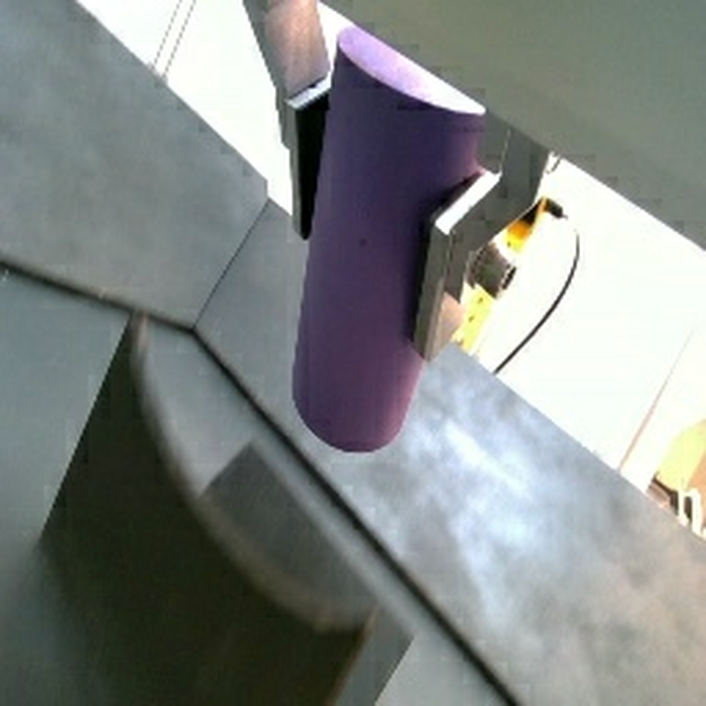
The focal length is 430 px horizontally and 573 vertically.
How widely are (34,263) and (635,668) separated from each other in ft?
1.595

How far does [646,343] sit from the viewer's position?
0.466 metres

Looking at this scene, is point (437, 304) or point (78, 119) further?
point (78, 119)

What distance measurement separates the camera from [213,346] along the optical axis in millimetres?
446

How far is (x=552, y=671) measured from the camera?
0.293 m

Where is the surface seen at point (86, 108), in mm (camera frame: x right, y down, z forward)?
(-226, -163, 374)

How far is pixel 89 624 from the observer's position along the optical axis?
0.493ft

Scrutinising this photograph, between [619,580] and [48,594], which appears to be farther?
[619,580]

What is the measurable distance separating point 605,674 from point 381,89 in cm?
33.4

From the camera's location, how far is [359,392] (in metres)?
0.134

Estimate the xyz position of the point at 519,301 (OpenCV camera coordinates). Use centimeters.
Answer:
(22.4, -5.2, 55.1)

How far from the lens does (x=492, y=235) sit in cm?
10.3

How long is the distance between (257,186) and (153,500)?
495 millimetres

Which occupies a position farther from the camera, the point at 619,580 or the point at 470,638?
the point at 619,580

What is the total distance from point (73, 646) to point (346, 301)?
126 millimetres

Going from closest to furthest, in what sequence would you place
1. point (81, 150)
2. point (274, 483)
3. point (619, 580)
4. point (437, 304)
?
1. point (437, 304)
2. point (274, 483)
3. point (619, 580)
4. point (81, 150)

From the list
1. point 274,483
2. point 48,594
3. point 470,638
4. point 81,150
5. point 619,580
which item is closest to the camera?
point 48,594

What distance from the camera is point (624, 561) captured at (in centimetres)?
34.0

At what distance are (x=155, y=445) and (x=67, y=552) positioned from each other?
53 mm

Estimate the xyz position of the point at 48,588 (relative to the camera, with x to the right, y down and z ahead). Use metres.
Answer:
(-0.106, 0.062, 0.152)

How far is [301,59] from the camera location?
0.124 metres

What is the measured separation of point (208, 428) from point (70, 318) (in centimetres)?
11.9

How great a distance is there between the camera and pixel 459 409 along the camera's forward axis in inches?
16.38
